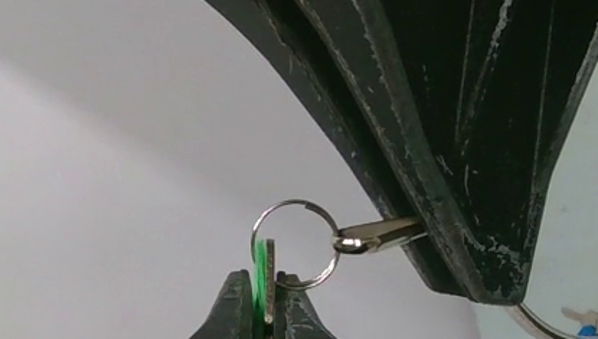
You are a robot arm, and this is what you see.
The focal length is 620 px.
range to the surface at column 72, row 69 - 70.2 cm
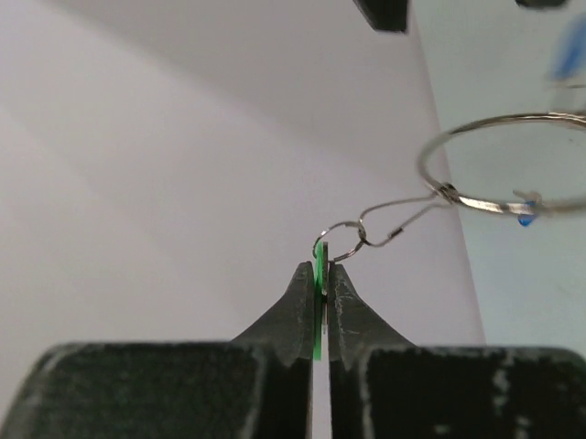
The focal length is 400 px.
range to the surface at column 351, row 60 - 67.3 cm
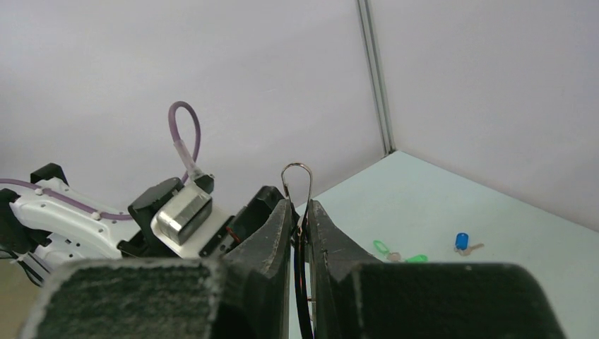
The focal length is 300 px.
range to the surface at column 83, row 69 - 63.3 cm
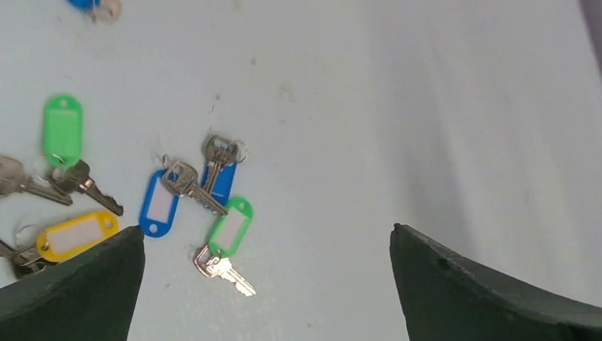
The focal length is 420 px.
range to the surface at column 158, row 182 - 28.4 cm
